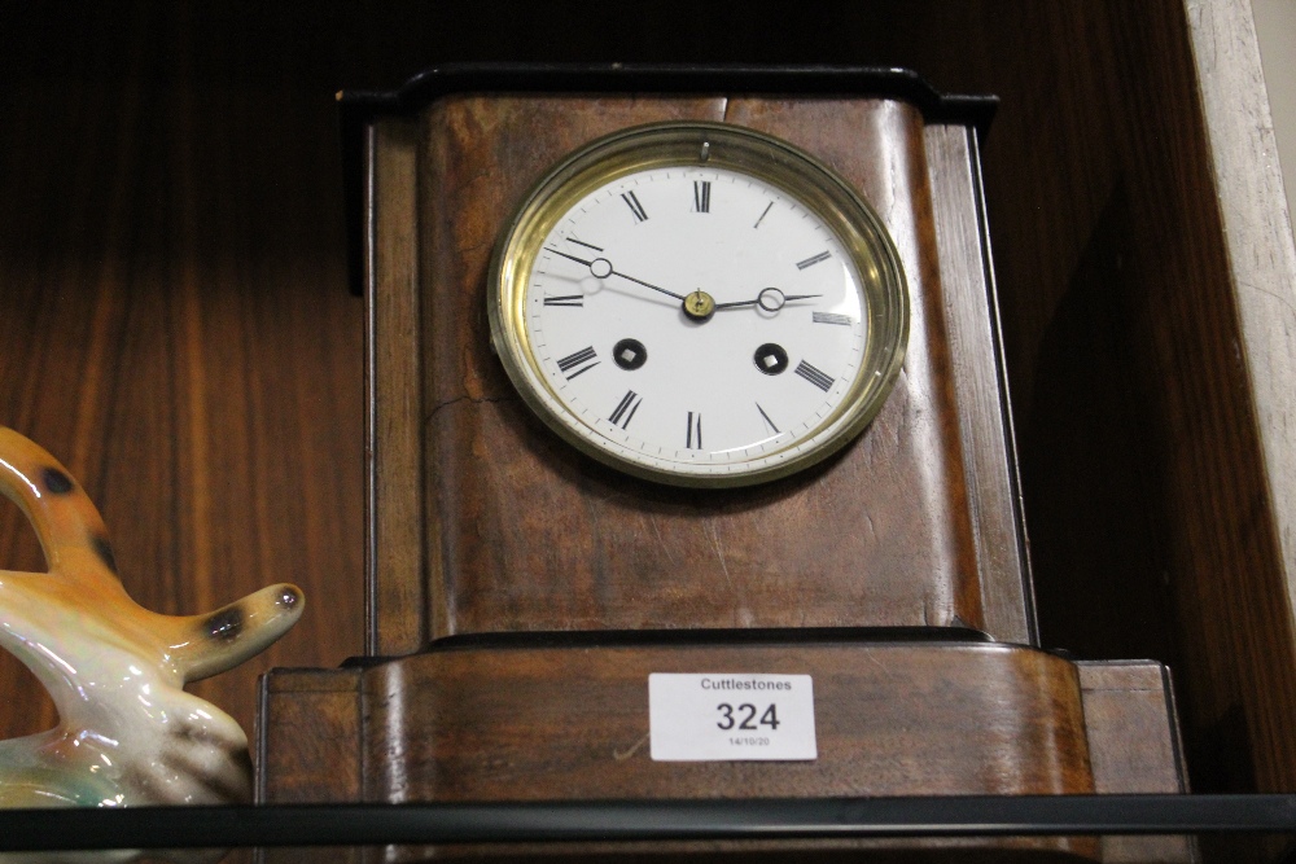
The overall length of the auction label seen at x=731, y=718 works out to 5 cm.
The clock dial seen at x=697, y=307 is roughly 13 cm across.
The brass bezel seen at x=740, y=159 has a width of 13 cm.
